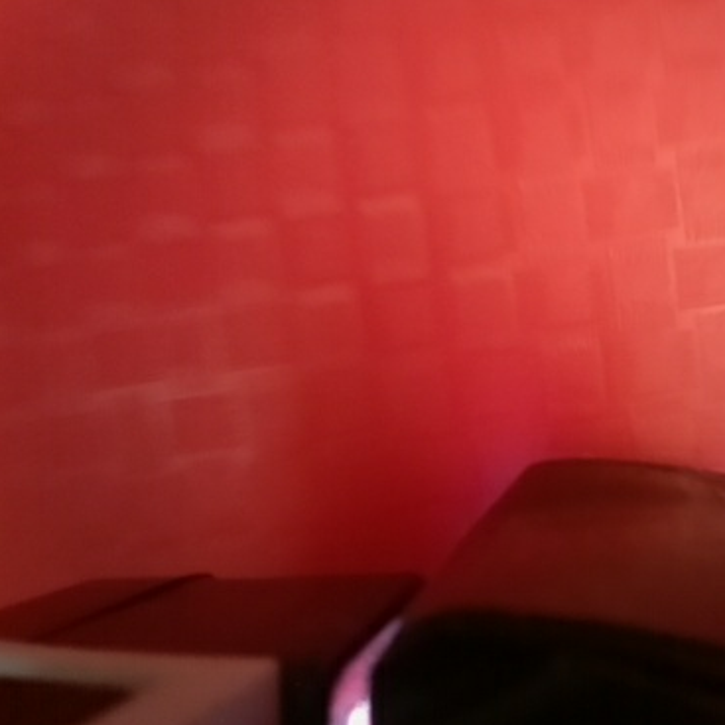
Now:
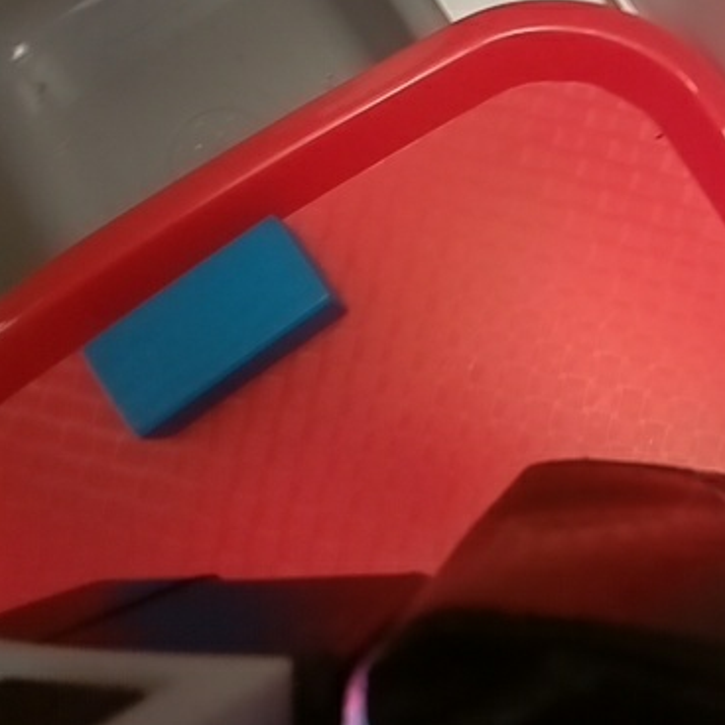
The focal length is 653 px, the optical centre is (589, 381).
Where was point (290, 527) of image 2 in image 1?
out of view
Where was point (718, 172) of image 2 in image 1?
out of view
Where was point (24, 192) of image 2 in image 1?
out of view
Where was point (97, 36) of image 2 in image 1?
out of view
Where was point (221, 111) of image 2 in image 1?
out of view
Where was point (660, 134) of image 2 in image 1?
out of view
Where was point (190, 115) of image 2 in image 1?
out of view
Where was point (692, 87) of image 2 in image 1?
out of view
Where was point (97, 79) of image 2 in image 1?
out of view
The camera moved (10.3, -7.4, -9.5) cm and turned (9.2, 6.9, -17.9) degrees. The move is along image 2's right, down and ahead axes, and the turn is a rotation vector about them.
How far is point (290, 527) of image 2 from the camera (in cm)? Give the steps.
Same point in image 1: out of view, so can't triangulate
Estimated depth ≈ 18.0 cm
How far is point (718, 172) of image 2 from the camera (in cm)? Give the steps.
Same point in image 1: out of view, so can't triangulate
Estimated depth ≈ 20.0 cm
